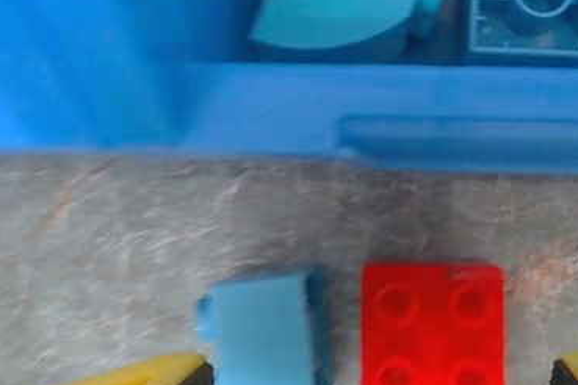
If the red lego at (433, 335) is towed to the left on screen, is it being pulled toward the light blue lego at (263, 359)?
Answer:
Yes.
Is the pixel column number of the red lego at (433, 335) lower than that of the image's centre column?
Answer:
No.
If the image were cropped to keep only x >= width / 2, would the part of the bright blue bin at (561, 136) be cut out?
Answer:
No.
